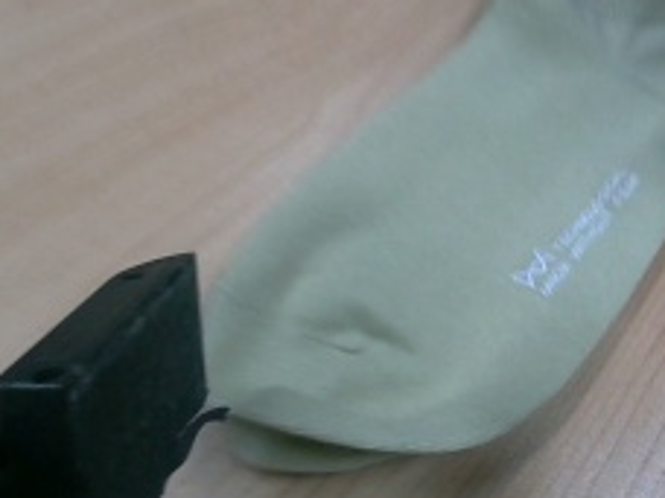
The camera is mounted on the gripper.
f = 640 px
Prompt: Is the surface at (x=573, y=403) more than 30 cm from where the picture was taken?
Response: no

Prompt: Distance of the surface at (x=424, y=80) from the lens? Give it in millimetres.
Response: The depth is 185 mm.

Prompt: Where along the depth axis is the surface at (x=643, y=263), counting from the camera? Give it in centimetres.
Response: Approximately 15.5 cm.

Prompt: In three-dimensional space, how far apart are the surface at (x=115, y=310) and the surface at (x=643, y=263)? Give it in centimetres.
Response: 12.9 cm or so.

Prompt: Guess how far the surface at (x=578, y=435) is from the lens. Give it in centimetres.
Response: Around 13.1 cm.

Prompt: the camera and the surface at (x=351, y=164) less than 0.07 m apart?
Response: no

